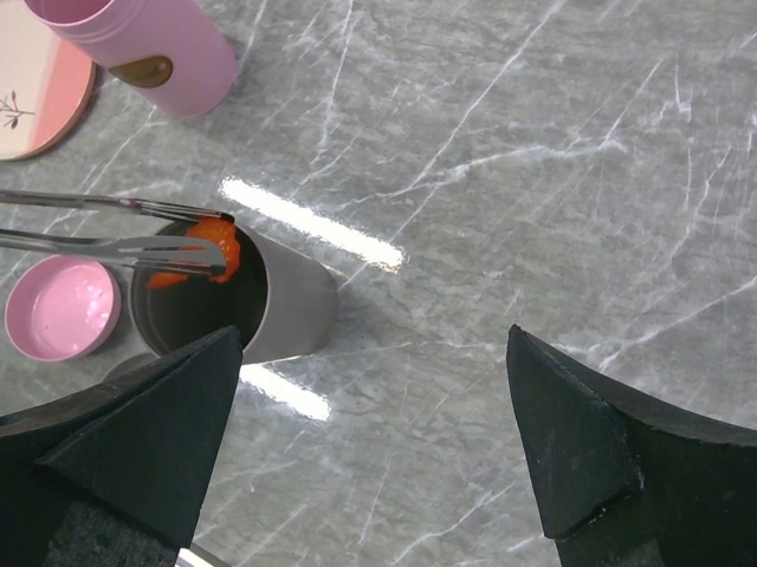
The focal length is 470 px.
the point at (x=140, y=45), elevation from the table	11.4 cm
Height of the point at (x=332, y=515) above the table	0.0 cm
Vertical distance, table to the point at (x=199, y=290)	7.6 cm
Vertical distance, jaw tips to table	28.6 cm
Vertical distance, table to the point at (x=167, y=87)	6.1 cm
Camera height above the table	43.4 cm
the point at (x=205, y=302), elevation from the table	6.7 cm
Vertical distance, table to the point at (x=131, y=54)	11.1 cm
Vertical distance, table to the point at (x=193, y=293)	8.5 cm
